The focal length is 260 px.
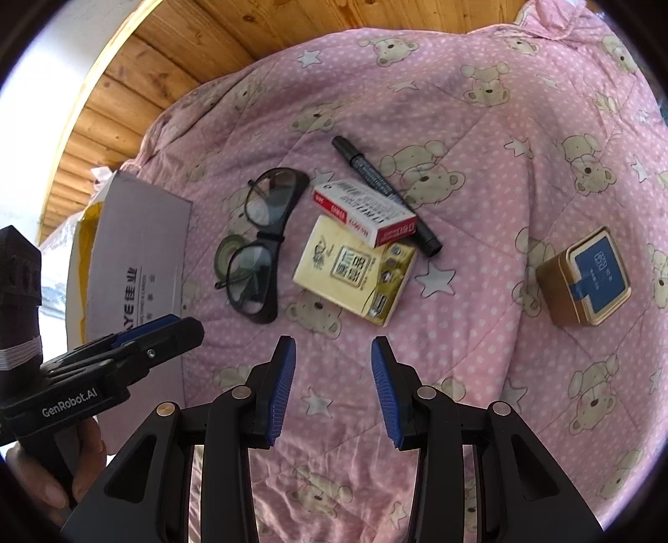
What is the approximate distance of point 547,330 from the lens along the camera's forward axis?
0.127 metres

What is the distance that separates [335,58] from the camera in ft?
0.658

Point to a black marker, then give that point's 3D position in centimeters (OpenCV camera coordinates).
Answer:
[386,188], at (4.1, -6.6, 18.1)

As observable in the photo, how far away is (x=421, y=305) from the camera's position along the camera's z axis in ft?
0.550

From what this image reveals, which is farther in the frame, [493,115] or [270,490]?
[270,490]

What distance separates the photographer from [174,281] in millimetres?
267

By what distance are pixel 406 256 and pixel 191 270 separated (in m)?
0.242

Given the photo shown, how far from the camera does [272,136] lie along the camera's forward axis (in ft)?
0.789

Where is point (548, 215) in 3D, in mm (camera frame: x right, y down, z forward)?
(157, -44, 132)

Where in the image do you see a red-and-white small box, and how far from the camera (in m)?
(363,211), 0.157 m

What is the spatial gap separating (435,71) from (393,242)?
0.191 m

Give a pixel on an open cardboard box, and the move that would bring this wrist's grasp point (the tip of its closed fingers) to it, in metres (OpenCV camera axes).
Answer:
(134, 251), offset (-0.211, -0.064, 0.086)

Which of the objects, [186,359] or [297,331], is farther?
[186,359]

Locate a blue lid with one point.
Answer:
(585, 278)

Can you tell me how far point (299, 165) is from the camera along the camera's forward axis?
9.01 inches

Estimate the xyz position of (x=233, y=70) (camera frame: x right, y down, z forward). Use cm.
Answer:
(-13.5, -28.4, 25.0)

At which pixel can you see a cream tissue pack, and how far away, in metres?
[355, 272], 0.167 metres

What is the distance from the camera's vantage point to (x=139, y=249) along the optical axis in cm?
22.2

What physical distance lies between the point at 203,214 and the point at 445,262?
0.880 ft

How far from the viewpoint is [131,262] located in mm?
212

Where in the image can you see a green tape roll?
[226,255]

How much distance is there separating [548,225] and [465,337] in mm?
103
